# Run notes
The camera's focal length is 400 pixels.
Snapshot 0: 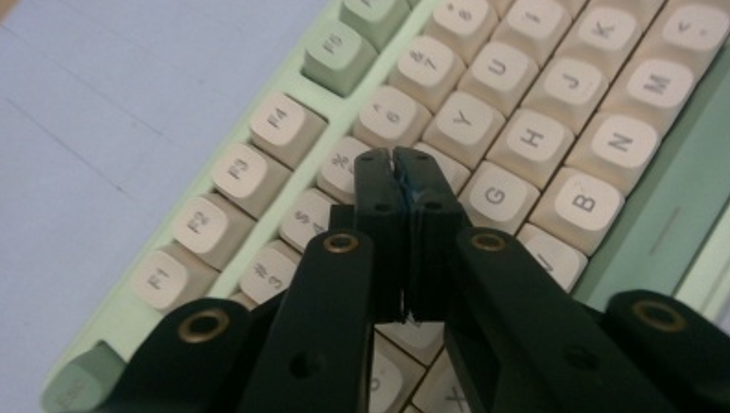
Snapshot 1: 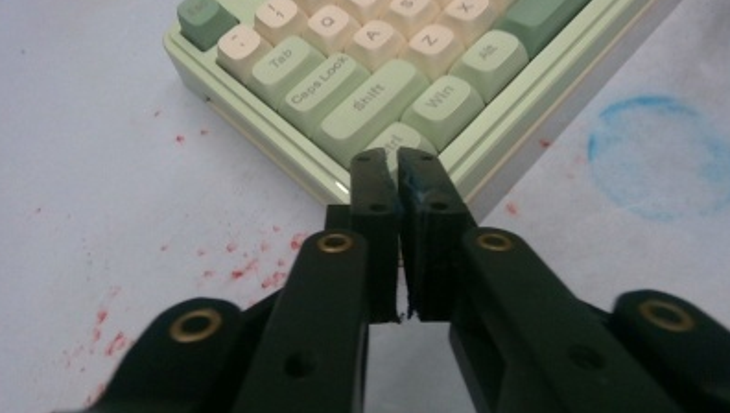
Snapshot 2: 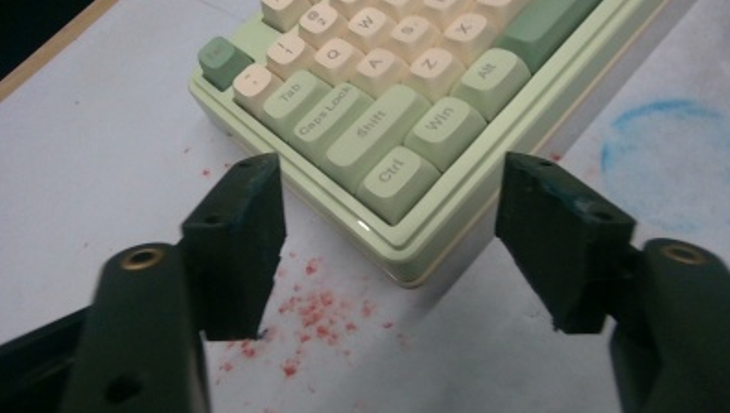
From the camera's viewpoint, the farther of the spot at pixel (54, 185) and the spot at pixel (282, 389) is the spot at pixel (54, 185).
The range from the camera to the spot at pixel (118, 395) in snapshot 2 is 51 mm.
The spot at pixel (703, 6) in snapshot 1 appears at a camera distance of 153 mm.
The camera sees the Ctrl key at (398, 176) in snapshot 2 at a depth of 122 mm.
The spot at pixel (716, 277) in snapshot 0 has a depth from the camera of 94 mm.
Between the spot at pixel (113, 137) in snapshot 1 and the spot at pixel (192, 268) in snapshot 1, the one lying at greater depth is the spot at pixel (113, 137) in snapshot 1.
